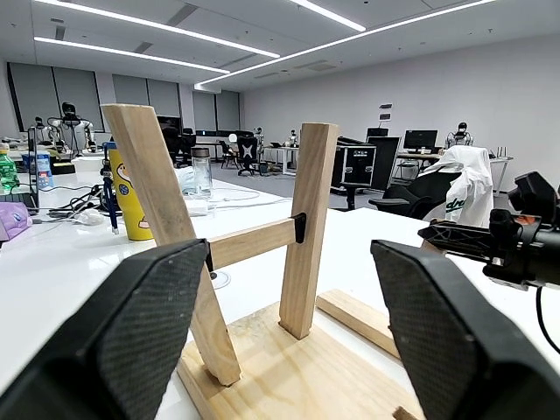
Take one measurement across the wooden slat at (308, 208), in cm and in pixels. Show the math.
True size ~ 21.3 cm
Opposite edges: (291, 333), (321, 124)
Size in pixels = sqrt((321 - 291)**2 + (333 - 124)**2) = 211 px
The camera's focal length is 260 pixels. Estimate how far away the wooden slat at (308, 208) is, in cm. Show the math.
Distance from the camera = focal length * true size / size in pixels = 260 * 21.3 / 211 = 26.2 cm
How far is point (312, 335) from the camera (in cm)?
27.7
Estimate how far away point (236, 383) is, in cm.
22.2
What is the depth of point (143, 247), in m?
0.547
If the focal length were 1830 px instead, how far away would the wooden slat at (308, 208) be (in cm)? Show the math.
Distance from the camera = focal length * true size / size in pixels = 1830 * 21.3 / 211 = 184.7 cm
